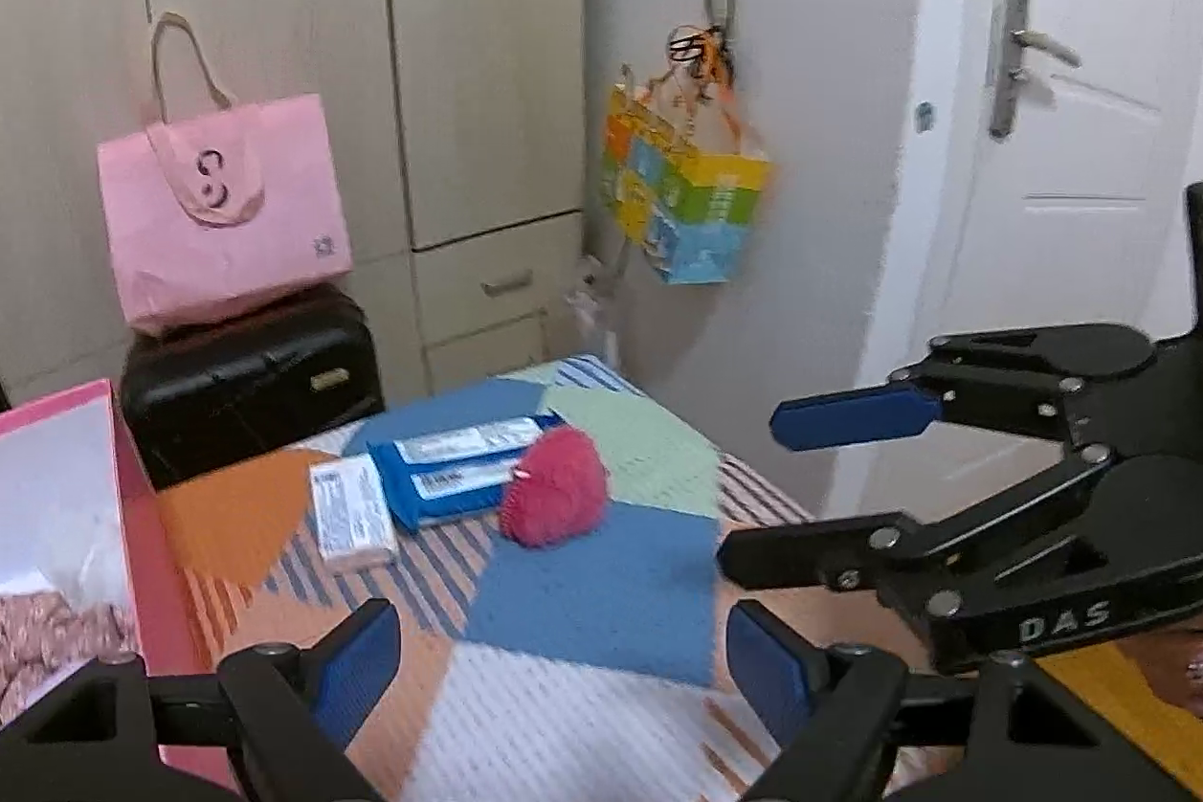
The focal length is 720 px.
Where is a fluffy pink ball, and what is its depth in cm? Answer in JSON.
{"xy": [556, 487], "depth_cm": 37.0}
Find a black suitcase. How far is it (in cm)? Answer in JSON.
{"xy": [253, 382], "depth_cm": 85.1}
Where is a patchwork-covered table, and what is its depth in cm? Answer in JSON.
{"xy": [597, 602], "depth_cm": 36.0}
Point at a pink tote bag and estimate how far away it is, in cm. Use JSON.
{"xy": [224, 210], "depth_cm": 81.7}
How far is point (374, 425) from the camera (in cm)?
48.8
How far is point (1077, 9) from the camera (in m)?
0.632
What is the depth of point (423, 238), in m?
1.141
